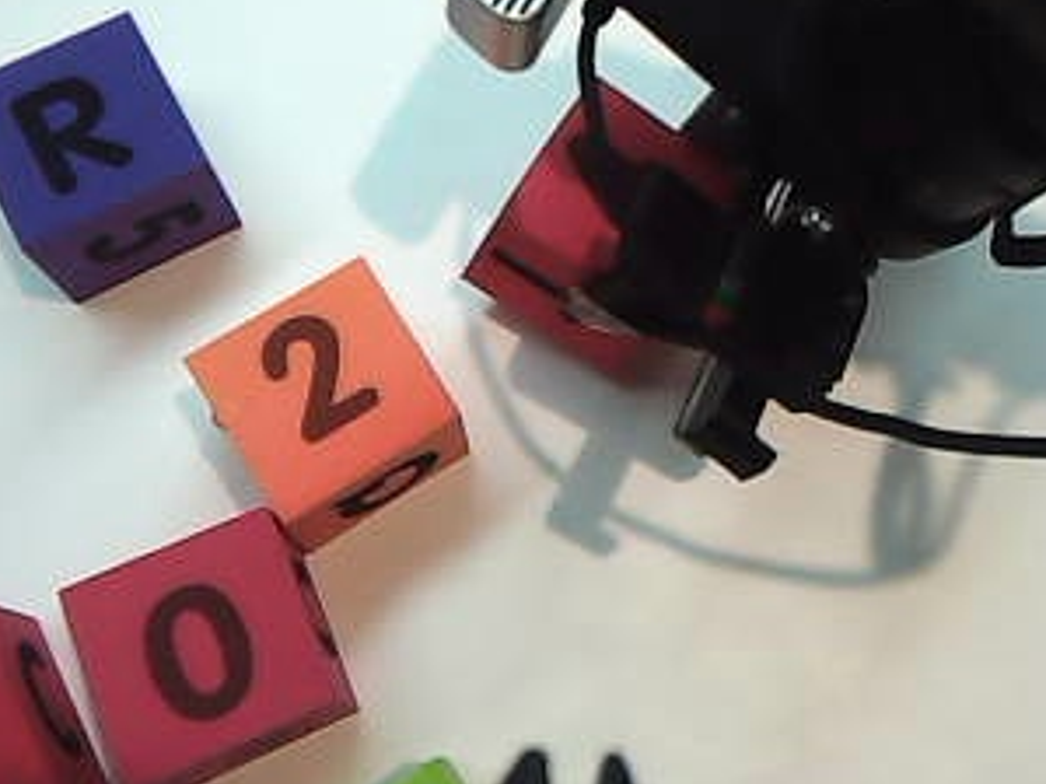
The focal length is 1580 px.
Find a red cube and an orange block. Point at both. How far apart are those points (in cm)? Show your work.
Red cube: at (208, 645), depth ≈ 37.5 cm
Orange block: at (323, 386), depth ≈ 39.9 cm
Difference across the image ≈ 6.1 cm
Depth difference = 39.9 - 37.5 = 2.4 cm
Total distance = √(difference across the image² + depth difference²) = √(6.1² + 2.4²) = 6.6 cm
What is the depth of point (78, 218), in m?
0.41
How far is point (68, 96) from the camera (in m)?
0.42
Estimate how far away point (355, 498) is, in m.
0.41
